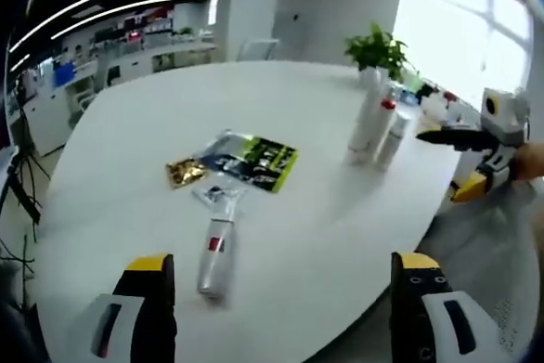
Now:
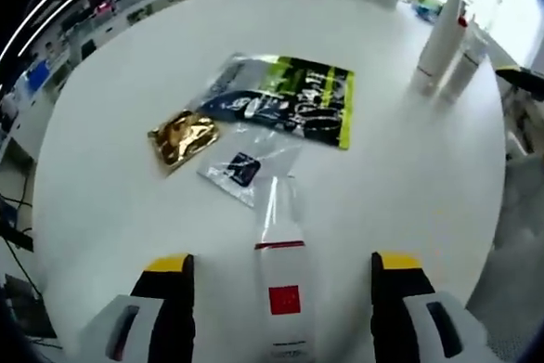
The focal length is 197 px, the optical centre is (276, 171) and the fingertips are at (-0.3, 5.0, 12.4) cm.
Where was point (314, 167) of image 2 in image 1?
[253, 202]
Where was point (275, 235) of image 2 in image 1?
[220, 218]
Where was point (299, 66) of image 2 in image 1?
[263, 144]
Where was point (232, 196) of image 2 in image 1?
[206, 205]
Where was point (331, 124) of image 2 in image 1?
[272, 179]
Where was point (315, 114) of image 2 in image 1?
[264, 174]
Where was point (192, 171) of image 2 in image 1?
[188, 190]
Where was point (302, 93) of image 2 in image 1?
[259, 160]
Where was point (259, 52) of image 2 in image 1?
[242, 131]
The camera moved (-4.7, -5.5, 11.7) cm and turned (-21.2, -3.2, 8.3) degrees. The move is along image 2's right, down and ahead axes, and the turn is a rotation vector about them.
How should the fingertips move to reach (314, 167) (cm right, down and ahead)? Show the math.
Same point in image 1: (253, 202)
Lens distortion: small
Without the rotation = (253, 202) rotated by (21.2, 3.2, -8.3) degrees = (263, 131)
Shift in x = 263 − 314 = -51 px
Pixels from centre = 263 − 276 = -13 px
Depth = (focal length × move right − pixels from centre × move ahead) / shift = (197 × (-4.7) − (-13) × 11.7) / (-51) = (-925.9 − (-152.1)) / (-51) = -773.8 / (-51) = 15.2 cm
Right of the camera = (x − centre x) × depth / focal length = (314 − 276) × 15.2 / 197 = 2.9 cm
Down from the camera = (y − centre y) × depth / focal length = (167 − 171) × 15.2 / 197 = -0.3 cm
From the fingertips = (right, down, depth) − fingertips = (2.9, -0.3, 15.2) − (-0.3, 5.0, 12.4) = (3.2, -5.3, 2.8) cm
If I closed now, would that point be between the fingertips? no
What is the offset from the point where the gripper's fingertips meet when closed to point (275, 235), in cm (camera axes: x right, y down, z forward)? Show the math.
Same point in image 1: (220, 218)
Lens distortion: small
Without the rotation = (220, 218) rotated by (21.2, 3.2, -8.3) degrees = (235, 151)
Shift in y = 151 − 235 = -84 px
Pixels from centre = 151 − 171 = -20 px
Depth = (focal length × move down − pixels from centre × move ahead) / shift = (197 × (-5.5) − (-20) × 11.7) / (-84) = (-1083.5 − (-234)) / (-84) = -849.5 / (-84) = 10.1 cm
Right of the camera = (x − centre x) × depth / focal length = (275 − 276) × 10.1 / 197 = -0.1 cm
Down from the camera = (y − centre y) × depth / focal length = (235 − 171) × 10.1 / 197 = 3.3 cm
From the fingertips = (right, down, depth) − fingertips = (-0.1, 3.3, 10.1) − (-0.3, 5.0, 12.4) = (0.2, -1.7, -2.3) cm
If I closed now, would that point be between the fingertips? maybe
